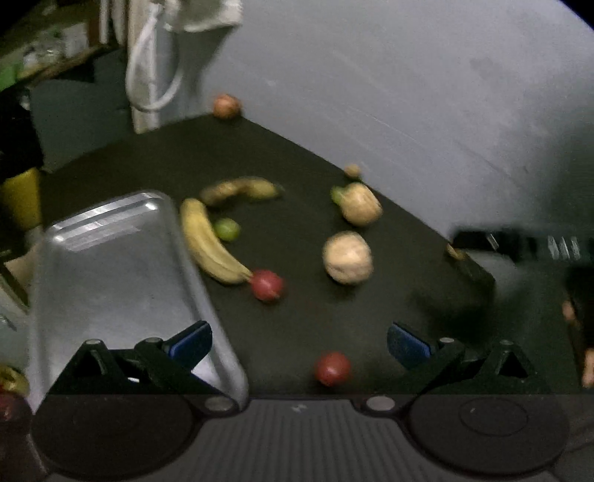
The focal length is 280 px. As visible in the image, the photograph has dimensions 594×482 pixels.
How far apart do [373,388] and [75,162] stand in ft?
2.005

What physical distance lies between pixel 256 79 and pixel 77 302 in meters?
0.526

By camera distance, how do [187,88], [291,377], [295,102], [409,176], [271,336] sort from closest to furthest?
[291,377] < [271,336] < [409,176] < [295,102] < [187,88]

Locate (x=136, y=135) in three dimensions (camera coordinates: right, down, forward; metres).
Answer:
(-0.349, -0.257, 0.462)

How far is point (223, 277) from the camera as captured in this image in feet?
0.858

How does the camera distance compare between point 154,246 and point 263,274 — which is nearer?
point 263,274

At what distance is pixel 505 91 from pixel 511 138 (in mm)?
65

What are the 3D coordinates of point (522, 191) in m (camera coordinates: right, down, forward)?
(0.304, -0.090, 0.282)

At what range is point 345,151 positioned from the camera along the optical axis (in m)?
0.457

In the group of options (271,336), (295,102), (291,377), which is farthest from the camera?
(295,102)

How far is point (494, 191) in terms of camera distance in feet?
1.028

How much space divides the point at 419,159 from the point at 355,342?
0.288 metres

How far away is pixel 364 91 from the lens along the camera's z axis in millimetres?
370

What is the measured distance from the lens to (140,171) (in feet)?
1.254

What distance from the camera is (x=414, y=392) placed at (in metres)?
0.063

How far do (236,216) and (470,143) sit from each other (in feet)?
1.106

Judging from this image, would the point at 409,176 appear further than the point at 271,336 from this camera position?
Yes

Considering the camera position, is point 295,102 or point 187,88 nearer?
point 295,102

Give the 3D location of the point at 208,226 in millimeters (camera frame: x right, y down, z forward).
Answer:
(-101, -32, 282)

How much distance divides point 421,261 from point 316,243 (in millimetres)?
149

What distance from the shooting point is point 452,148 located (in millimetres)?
328

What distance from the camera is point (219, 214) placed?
34.4 cm

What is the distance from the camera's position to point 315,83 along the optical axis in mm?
417
